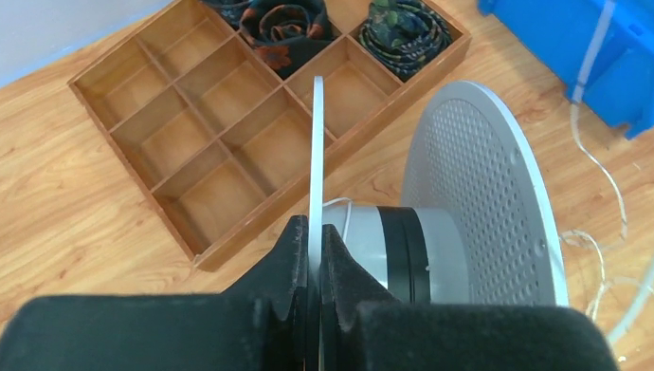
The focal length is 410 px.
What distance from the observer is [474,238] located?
151 mm

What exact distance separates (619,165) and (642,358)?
0.172m

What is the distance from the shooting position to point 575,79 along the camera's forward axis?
40.3cm

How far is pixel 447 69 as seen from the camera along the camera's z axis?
0.432 meters

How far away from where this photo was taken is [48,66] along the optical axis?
0.505m

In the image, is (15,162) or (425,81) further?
(15,162)

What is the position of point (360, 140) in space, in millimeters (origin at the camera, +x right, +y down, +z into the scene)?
(33, -45, 412)

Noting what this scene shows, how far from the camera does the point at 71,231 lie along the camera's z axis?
43.6 centimetres

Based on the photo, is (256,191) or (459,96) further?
(256,191)

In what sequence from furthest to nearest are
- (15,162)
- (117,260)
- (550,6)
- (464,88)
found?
(15,162)
(117,260)
(550,6)
(464,88)

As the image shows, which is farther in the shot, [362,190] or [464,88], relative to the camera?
[362,190]

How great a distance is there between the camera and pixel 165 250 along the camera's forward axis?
1.378 feet

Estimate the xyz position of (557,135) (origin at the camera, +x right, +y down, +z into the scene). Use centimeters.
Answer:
(23.1, -5.0, 41.3)

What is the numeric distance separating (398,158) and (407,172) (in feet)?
0.639

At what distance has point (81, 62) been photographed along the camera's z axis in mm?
502

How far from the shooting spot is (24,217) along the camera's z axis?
1.465 feet

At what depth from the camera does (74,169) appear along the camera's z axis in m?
0.458

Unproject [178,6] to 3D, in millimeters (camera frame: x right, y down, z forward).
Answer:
(-169, -204, 455)

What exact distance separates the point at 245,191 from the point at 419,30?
0.237 m

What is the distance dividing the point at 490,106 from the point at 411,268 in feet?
0.220

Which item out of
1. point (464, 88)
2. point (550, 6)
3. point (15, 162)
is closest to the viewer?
point (464, 88)

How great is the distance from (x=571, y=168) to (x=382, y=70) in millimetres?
208

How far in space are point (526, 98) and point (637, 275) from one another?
0.194m
